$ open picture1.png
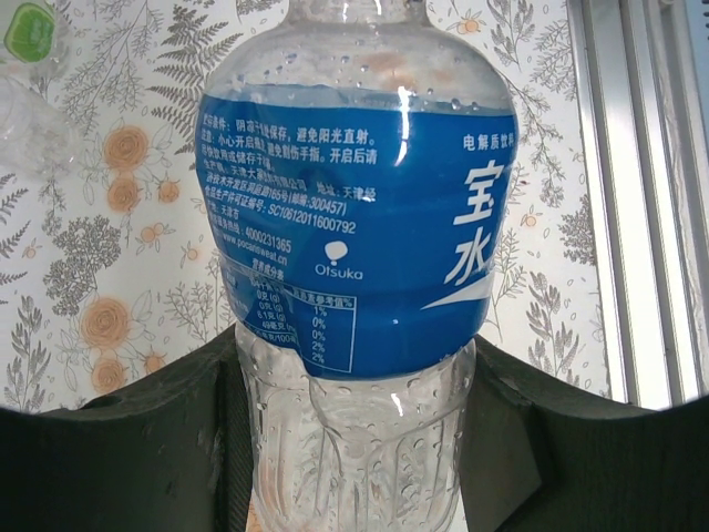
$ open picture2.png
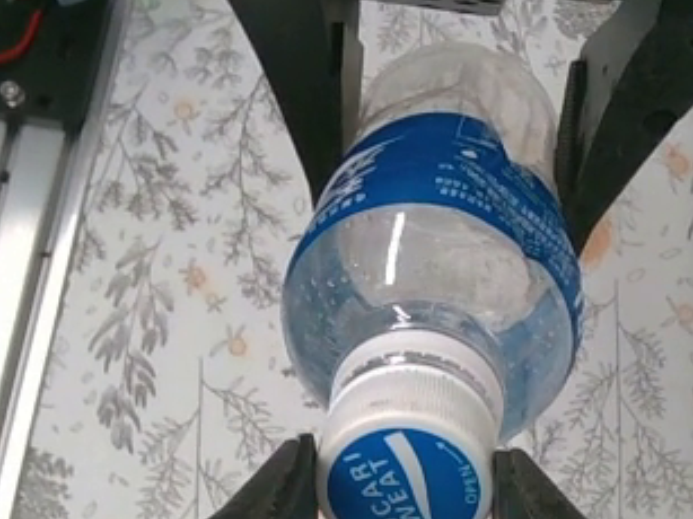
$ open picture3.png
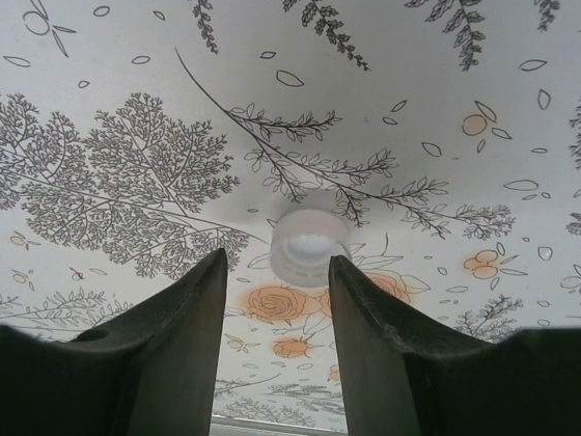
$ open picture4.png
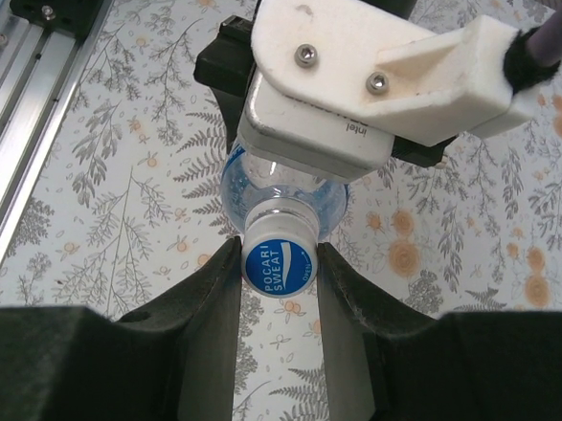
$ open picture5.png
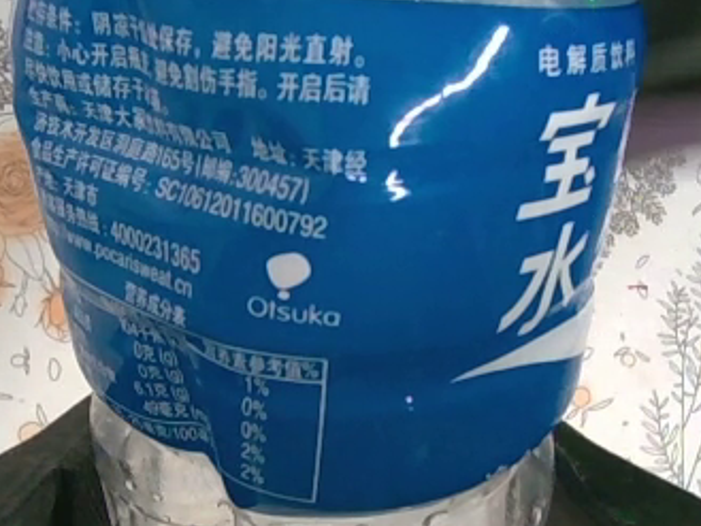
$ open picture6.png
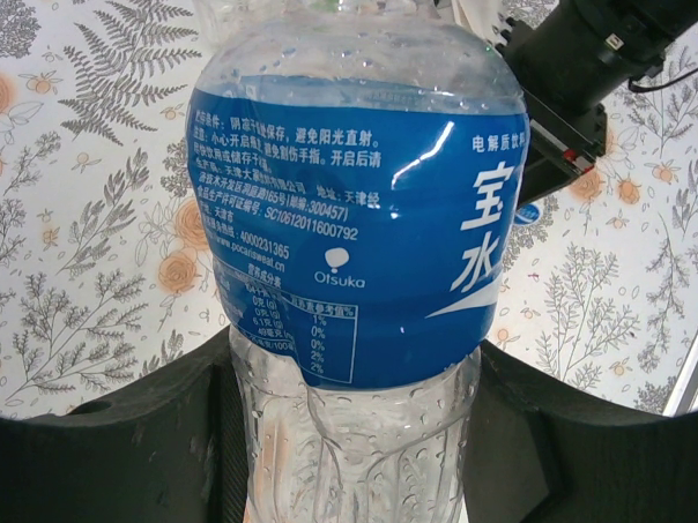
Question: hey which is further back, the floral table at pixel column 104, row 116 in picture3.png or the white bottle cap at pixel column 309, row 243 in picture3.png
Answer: white bottle cap

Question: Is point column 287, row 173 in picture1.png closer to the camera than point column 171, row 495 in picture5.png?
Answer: Yes.

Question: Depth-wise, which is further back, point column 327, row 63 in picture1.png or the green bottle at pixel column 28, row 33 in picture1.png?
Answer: green bottle at pixel column 28, row 33 in picture1.png

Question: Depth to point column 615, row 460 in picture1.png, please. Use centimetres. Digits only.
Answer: 4.9

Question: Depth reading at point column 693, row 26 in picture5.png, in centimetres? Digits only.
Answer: 14.2

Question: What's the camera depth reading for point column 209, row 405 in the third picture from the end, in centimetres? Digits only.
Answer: 8.4

